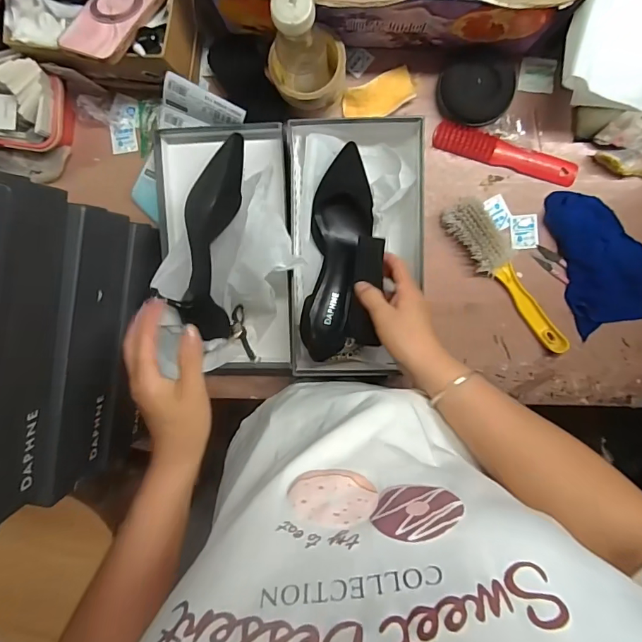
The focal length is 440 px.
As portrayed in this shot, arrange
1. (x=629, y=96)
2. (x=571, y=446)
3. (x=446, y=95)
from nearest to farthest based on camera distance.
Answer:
(x=571, y=446) → (x=629, y=96) → (x=446, y=95)

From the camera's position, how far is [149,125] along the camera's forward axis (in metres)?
0.567

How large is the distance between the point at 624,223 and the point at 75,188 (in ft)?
2.429

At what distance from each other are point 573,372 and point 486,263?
19.4cm

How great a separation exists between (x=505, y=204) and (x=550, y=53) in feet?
0.632

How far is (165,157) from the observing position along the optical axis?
0.555m

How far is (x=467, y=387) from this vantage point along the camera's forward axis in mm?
409

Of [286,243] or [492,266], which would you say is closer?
[286,243]

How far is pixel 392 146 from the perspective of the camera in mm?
529

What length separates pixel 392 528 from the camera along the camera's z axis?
0.263 meters

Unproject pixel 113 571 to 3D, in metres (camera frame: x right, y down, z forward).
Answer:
(-0.162, 0.192, 0.369)

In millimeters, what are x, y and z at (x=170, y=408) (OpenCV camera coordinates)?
(-130, 72, 392)

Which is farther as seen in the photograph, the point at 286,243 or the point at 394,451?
the point at 286,243

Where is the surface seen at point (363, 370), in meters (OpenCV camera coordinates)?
(0.055, 0.058, 0.559)

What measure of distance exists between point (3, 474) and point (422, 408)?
366 millimetres

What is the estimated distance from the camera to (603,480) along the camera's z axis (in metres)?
0.334

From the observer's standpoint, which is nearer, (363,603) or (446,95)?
(363,603)

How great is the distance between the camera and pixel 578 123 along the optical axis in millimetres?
534

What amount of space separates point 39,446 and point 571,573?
1.443 feet

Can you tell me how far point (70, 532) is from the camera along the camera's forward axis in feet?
2.794

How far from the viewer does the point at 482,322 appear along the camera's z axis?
1.923ft

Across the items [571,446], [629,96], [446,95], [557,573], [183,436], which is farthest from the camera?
[446,95]
